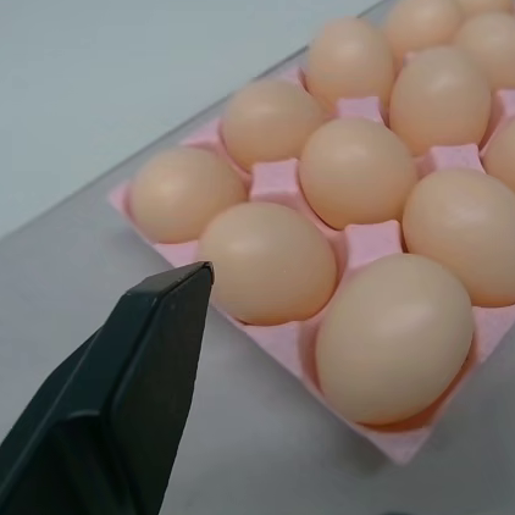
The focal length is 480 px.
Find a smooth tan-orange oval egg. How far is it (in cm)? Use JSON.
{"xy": [396, 331], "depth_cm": 11.2}
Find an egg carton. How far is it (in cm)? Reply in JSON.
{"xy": [271, 182], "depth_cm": 16.4}
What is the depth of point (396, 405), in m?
0.114
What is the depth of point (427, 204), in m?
0.142
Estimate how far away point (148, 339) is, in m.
0.069
